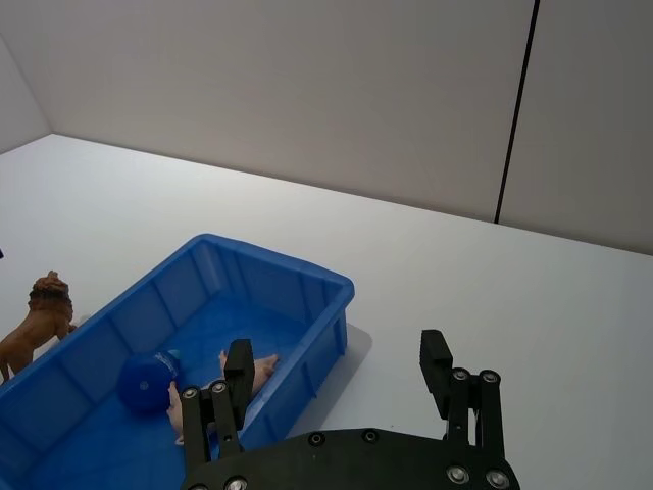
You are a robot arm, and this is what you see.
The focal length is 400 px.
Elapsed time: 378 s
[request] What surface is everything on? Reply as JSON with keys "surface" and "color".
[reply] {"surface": "flat tabletop", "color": "white"}
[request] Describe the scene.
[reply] A blue plastic bin sits on a white surface, holding a round blue object and a pinkish item partly hidden by a black gripper finger. A brown lion figurine stands to the left of the bin. Behind them is a plain, light-colored wall with a dark vertical line.
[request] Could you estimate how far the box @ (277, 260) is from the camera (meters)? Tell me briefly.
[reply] Approximately 0.358 meters.
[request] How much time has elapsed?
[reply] 378 seconds
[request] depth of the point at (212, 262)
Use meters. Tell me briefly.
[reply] 0.408 meters from the camera.
